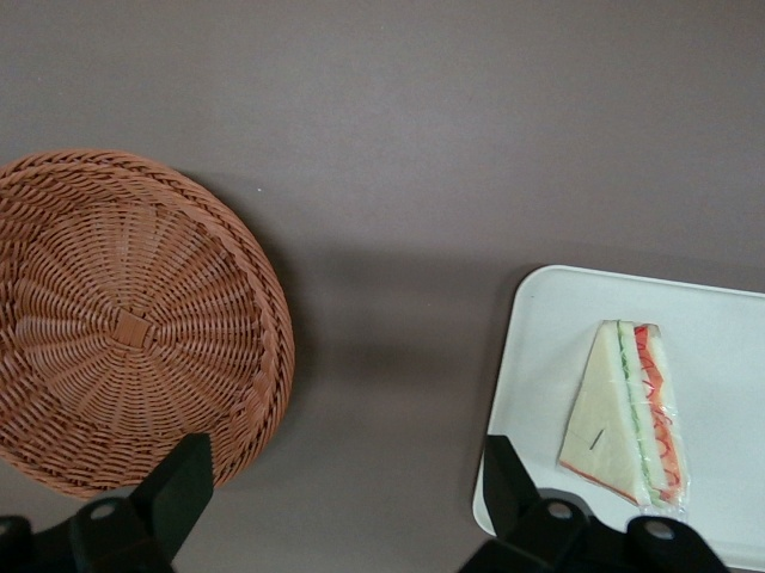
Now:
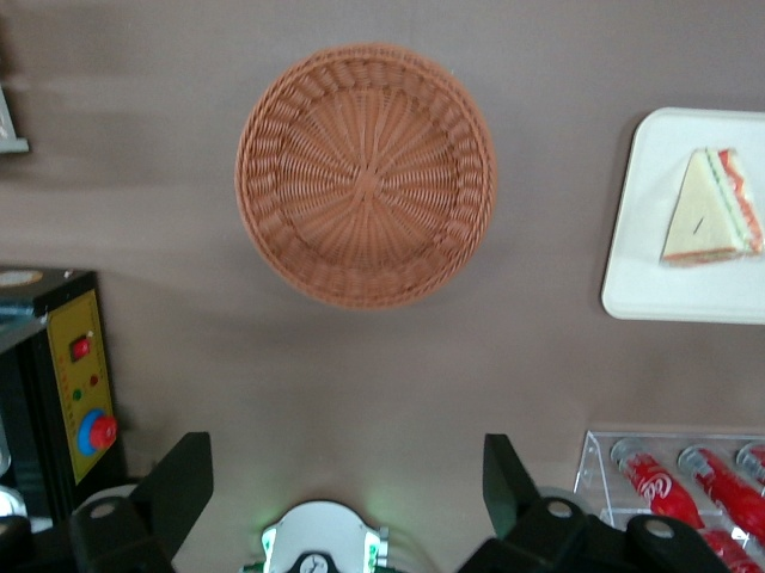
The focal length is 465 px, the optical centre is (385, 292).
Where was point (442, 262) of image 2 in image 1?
[227, 450]
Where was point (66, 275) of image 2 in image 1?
out of view
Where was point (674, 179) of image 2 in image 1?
[575, 357]
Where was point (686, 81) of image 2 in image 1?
[589, 229]
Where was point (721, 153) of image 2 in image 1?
[638, 330]
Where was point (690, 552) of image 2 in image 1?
on the gripper
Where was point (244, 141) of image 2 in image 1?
out of view
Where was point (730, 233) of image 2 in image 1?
[634, 470]
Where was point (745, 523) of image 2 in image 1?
out of view
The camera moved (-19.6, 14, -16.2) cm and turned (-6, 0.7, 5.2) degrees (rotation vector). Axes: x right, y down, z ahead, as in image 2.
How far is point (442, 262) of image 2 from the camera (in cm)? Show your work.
Match in image 1: (227, 450)
Lens distortion: small
With the camera's turn undone = (227, 450) rotated by (6, -0.7, -5.2) degrees = (238, 411)
Shift in x = 238 - 442 = -204 px
Pixels from centre = 238 - 385 = -147 px
Depth = (focal length * move right - pixels from centre * move ahead) / shift = (465 * (-19.6) - (-147) * (-16.2)) / (-204) = (-9114 - 2381.4) / (-204) = -11495.4 / (-204) = 56.4 cm
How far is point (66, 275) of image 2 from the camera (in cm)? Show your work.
Match in image 1: out of view, so can't triangulate
Estimated depth: about 56.5 cm
